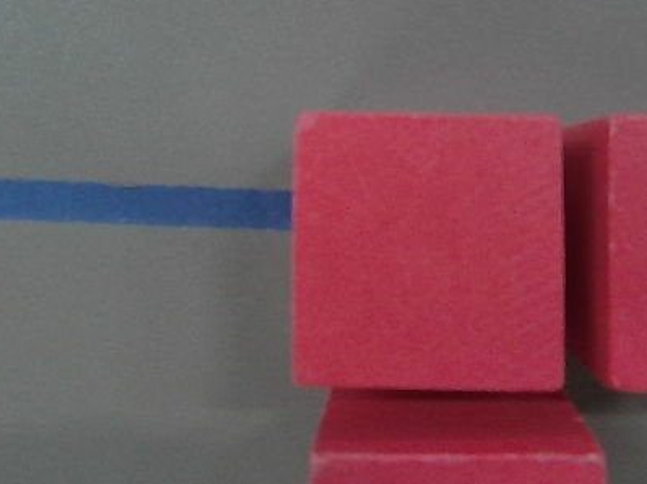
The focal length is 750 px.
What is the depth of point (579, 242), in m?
0.154
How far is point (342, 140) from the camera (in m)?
0.137
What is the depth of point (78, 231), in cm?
18.6
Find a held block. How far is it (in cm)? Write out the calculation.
Location: (454, 465)
Edge pixels: (311, 456), (603, 456)
Apparent size = 603 - 311 = 292 px
Physical size ~ 4.9 cm
Depth = focal length * physical size / apparent size = 750 * 4.9 / 292 = 12.6 cm
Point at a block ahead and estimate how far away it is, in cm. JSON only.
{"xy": [429, 249], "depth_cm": 13.7}
